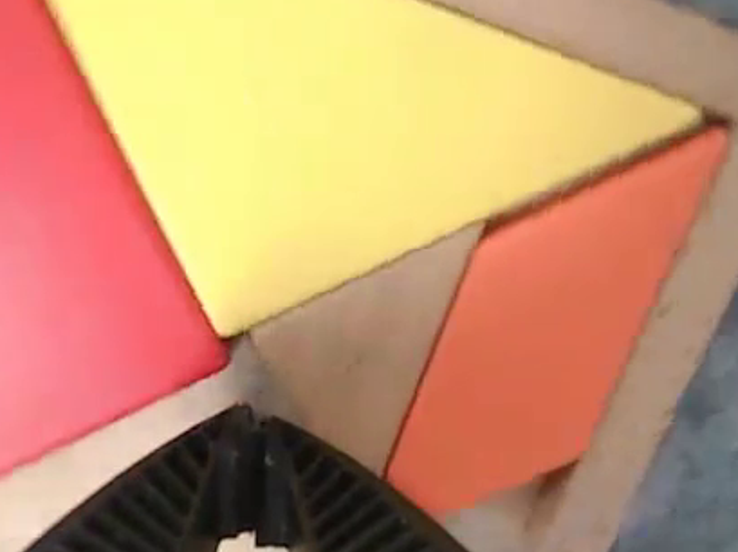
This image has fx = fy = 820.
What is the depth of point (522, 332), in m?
0.113
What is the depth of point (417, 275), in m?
0.113
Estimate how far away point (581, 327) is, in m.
0.112
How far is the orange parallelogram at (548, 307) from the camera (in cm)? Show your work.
True size ≈ 2.5 cm
Edge pixels: (466, 269), (632, 347)
Size in the image = √((632 - 466)² + (347 - 269)²) = 183 px
Depth = focal length × true size / size in the image = 820 × 2.5 / 183 = 11.2 cm
